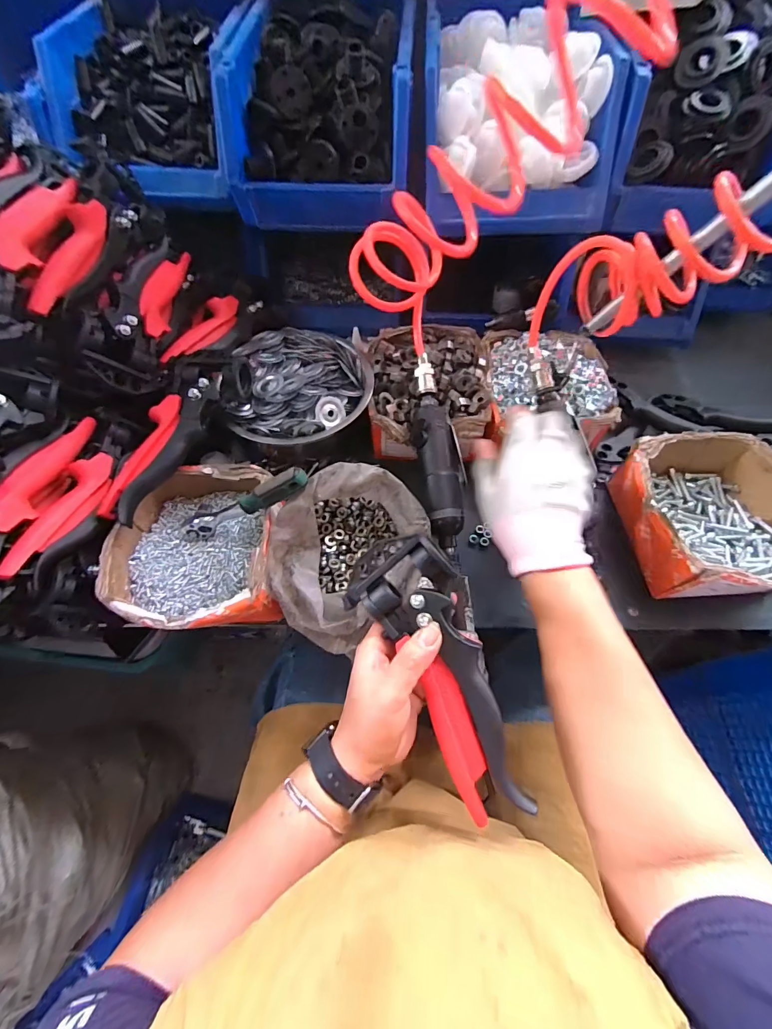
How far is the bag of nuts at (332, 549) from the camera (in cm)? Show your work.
Edge pixels: (384, 469), (288, 626)
Physical size across the line of sight ≈ 17.1 cm
Size in pixels = √((384 - 288)² + (626 - 469)²) = 184 px
Focal length ≈ 400 px
Distance from the camera = focal length × physical size / size in pixels = 400 × 17.1 / 184 = 37.2 cm
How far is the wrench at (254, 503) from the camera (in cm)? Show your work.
Edge pixels: (186, 534), (307, 474)
Physical size across the line of sight ≈ 13.0 cm
Size in pixels = √((307 - 186)² + (534 - 474)²) = 135 px
Distance from the camera = focal length × physical size / size in pixels = 400 × 13.0 / 135 = 38.5 cm
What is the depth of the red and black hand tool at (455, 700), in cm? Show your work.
Edge pixels: (378, 543), (534, 814)
Physical size across the line of sight ≈ 23.4 cm
Size in pixels = √((534 - 378)² + (814 - 543)²) = 313 px
Distance from the camera = focal length × physical size / size in pixels = 400 × 23.4 / 313 = 29.9 cm
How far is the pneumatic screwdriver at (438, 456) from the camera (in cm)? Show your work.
Edge pixels: (416, 369), (456, 561)
Physical size across the line of sight ≈ 20.7 cm
Size in pixels = √((456 - 416)² + (561 - 369)²) = 196 px
Distance from the camera = focal length × physical size / size in pixels = 400 × 20.7 / 196 = 42.2 cm
